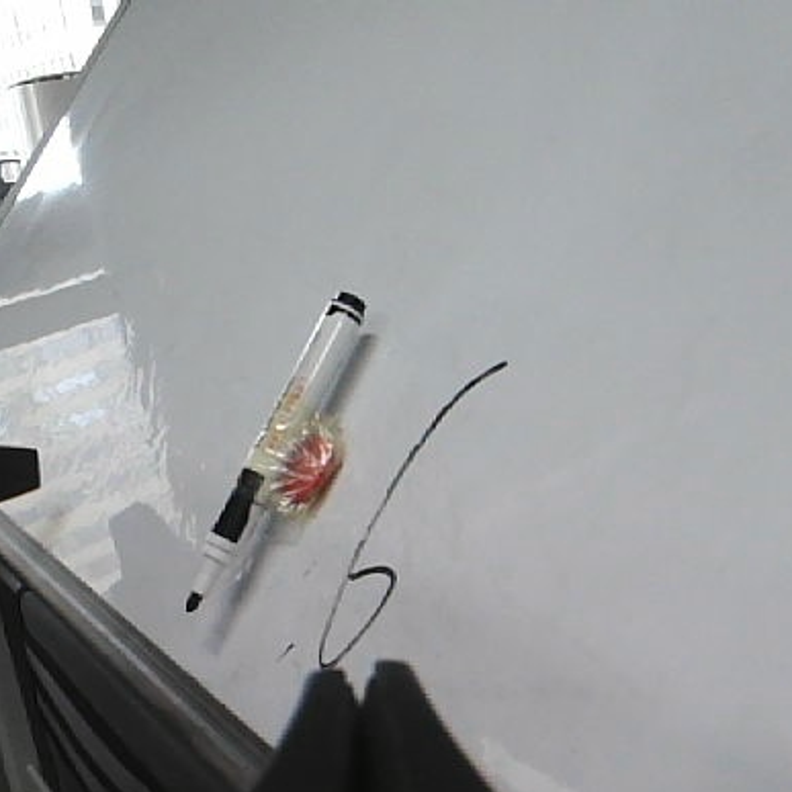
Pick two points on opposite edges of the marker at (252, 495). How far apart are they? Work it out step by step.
True size ~ 13.8 cm
Edge pixels: (192, 611), (356, 297)
Size in the image = sqrt((356 - 192)**2 + (611 - 297)**2) = 354 px
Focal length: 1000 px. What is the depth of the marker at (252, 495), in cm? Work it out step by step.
Distance from the camera = focal length * true size / size in the image = 1000 * 13.8 / 354 = 39.0 cm
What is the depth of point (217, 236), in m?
0.552
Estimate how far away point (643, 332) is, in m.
0.304
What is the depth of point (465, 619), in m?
0.309
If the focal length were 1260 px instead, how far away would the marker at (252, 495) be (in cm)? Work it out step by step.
Distance from the camera = focal length * true size / size in the image = 1260 * 13.8 / 354 = 49.1 cm
